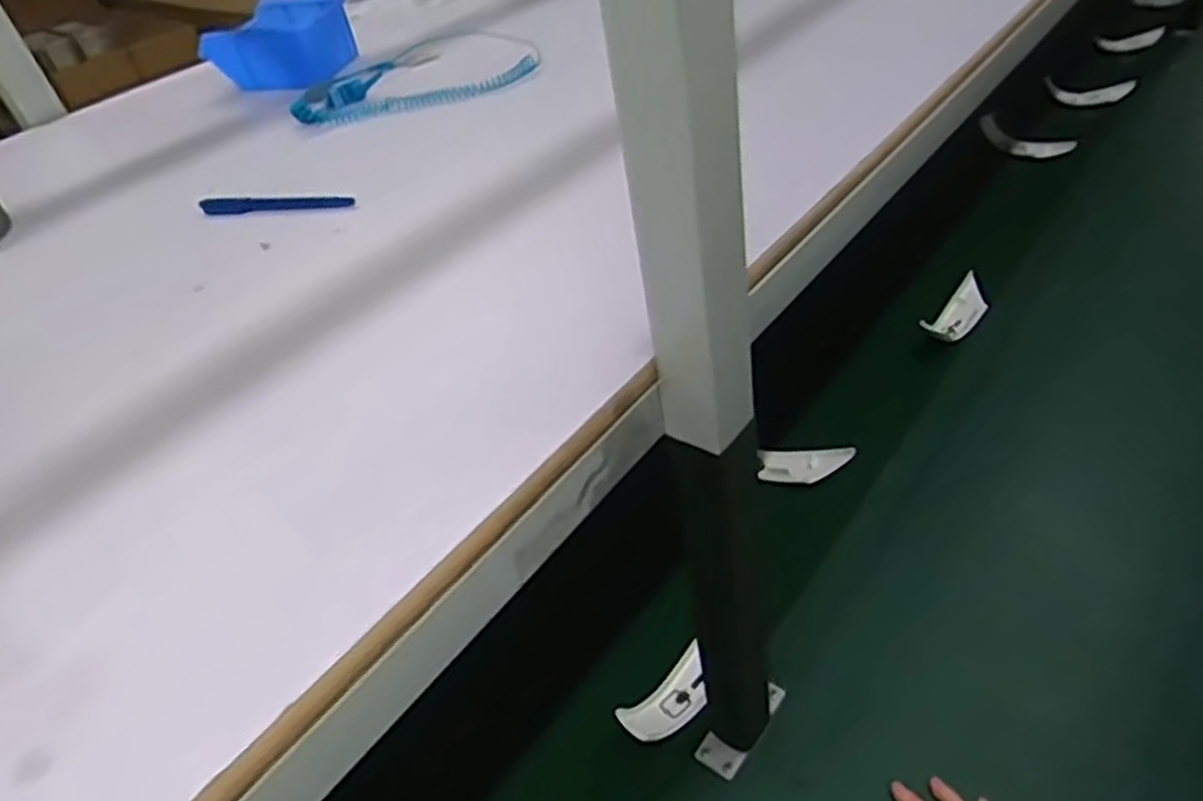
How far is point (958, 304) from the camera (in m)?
1.14
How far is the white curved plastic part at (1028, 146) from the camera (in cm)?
146.6
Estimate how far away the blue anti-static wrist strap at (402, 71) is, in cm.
85.1
